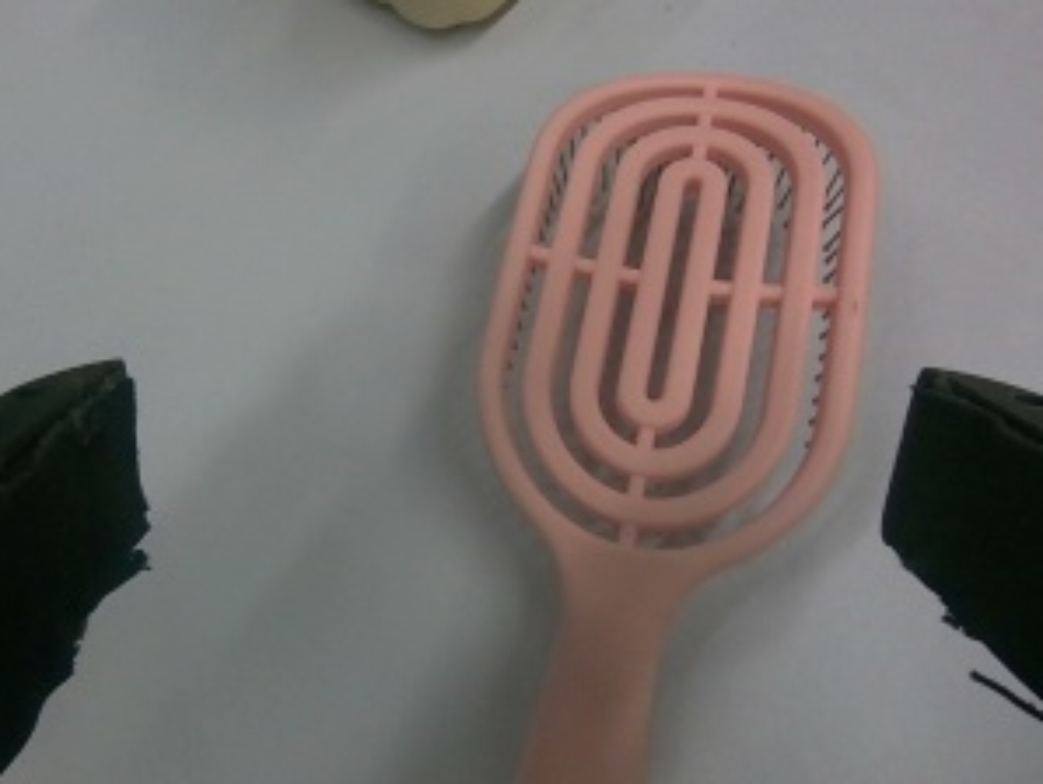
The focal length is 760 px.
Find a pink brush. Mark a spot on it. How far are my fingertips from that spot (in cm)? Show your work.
Where the fingertips would meet: pixel (505, 415), depth ≈ 11.4 cm
Pink brush: pixel (673, 344), depth ≈ 15.4 cm
Ahead = object depth - fingertip depth = 15.4 - 11.4 = 4.0 cm
Right of the fingertips ≈ 3.8 cm
Down from the fingertips ≈ -1.2 cm
Total distance = √(ahead² + right² + down²) = √(4.0² + 3.8² + (-1.2)²) = 5.6 cm
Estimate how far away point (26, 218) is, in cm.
24.5
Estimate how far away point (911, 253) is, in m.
0.182
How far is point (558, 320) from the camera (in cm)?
15.8
